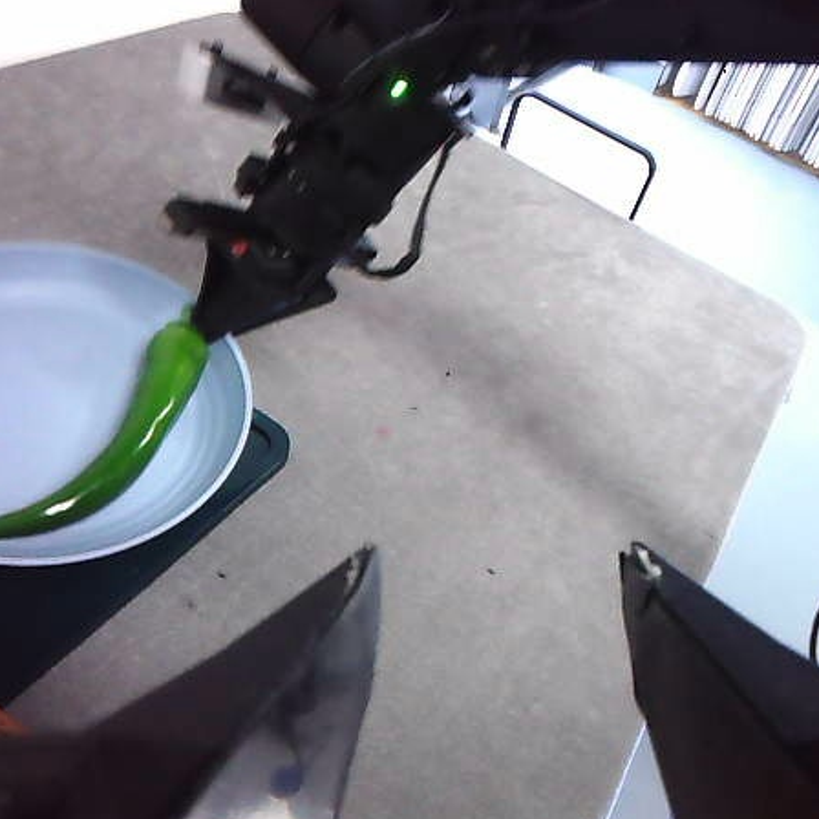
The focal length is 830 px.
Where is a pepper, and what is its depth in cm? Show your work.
Position in the image: (116, 450)
Opposite edges: (21, 537), (207, 342)
Apparent span = √((207 − 21)² + (537 − 342)²) = 269 px
True span ≈ 14.2 cm
Depth = focal length × true span ÷ apparent span = 830 × 14.2 ÷ 269 = 43.8 cm
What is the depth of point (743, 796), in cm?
8.6
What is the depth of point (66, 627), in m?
0.435
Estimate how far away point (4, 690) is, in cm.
40.6
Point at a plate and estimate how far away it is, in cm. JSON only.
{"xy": [35, 366], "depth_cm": 48.4}
